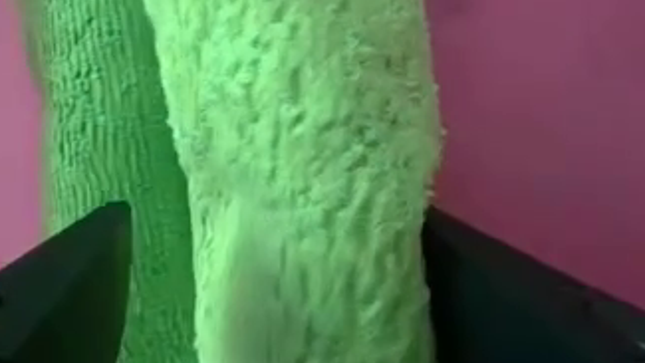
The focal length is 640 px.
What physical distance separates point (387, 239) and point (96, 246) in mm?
40

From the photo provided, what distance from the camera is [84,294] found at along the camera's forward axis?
75 mm

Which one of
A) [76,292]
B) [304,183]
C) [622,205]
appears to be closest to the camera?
[76,292]

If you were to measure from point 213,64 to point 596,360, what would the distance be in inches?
2.45

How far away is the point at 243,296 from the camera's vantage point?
0.097 m

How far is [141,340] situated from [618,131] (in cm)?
10.1

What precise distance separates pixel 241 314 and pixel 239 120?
0.029 meters

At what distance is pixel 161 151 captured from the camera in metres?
0.131

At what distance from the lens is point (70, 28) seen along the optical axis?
0.135 metres

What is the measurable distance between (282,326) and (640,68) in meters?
0.087

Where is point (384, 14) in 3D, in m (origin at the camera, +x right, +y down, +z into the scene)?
(0.009, -0.026, 0.101)

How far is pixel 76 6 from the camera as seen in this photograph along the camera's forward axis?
13.5 centimetres

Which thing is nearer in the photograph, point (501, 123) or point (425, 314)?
point (425, 314)

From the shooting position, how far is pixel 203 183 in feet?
0.328

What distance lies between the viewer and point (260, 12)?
3.75 inches

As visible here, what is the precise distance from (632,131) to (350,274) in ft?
0.232

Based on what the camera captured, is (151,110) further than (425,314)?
Yes

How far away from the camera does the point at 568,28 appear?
13.3 centimetres

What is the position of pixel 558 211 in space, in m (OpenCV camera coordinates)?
(0.044, 0.005, 0.132)

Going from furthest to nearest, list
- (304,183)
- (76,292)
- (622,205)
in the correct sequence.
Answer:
(622,205)
(304,183)
(76,292)

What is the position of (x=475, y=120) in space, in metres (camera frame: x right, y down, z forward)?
(0.030, -0.013, 0.134)

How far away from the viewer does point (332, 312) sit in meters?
0.093

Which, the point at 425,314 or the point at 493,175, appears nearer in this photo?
the point at 425,314
